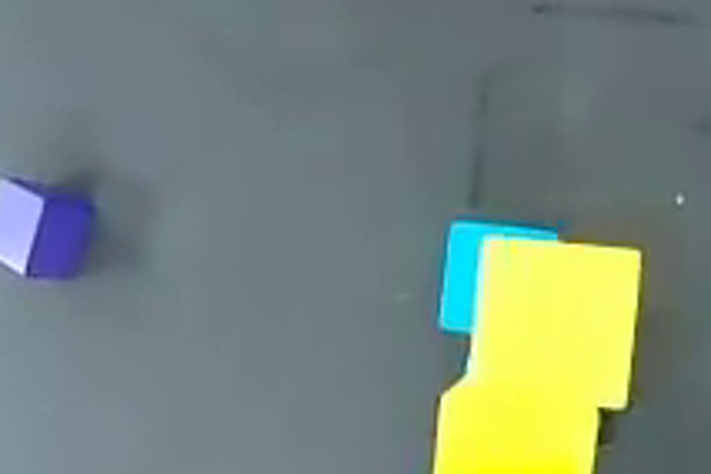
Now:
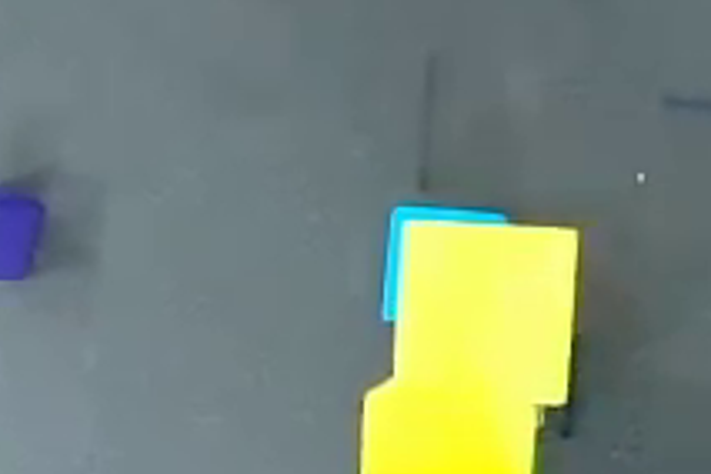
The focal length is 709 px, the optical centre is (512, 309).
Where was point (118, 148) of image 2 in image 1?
[171, 153]
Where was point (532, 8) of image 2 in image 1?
[580, 34]
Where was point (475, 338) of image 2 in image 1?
[544, 346]
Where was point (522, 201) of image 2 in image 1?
[570, 219]
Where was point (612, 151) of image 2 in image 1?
[653, 173]
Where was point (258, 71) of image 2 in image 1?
[314, 85]
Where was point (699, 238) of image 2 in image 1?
out of view
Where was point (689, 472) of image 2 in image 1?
out of view
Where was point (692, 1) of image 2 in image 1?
out of view
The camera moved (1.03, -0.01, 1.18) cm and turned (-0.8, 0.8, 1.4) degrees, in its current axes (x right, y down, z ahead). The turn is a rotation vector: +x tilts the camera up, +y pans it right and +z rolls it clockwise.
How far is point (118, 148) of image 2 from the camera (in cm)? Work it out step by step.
Same point in image 1: (171, 153)
Lens distortion: too large to triangulate
Depth by eye ≈ 21.7 cm
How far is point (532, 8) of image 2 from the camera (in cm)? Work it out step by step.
Same point in image 1: (580, 34)
Lens distortion: too large to triangulate
Depth by eye ≈ 20.2 cm
